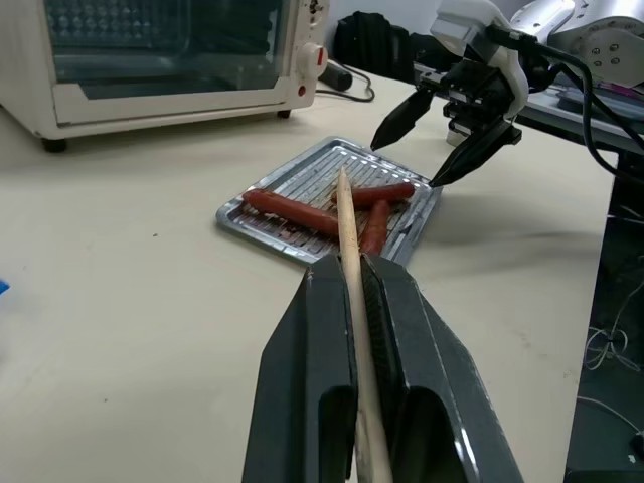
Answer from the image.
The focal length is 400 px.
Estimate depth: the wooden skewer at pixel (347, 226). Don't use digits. one hundred fifteen millimetres
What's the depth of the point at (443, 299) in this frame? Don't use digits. two hundred sixty-one millimetres
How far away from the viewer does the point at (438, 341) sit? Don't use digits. sixty-six millimetres
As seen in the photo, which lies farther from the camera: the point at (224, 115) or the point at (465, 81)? the point at (224, 115)
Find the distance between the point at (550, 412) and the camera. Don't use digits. one hundred ninety-six millimetres
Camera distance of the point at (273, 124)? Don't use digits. four hundred ninety-seven millimetres
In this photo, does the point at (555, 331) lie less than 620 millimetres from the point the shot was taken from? yes
